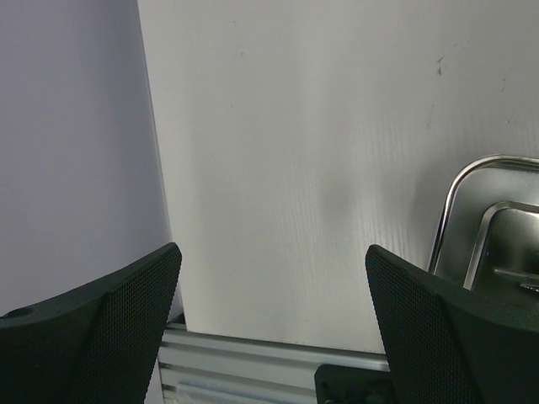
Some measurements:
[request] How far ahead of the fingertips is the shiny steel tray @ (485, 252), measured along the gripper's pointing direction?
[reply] 5 centimeters from the fingertips.
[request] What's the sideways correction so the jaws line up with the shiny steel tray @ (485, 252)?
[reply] Around 16 centimeters right.
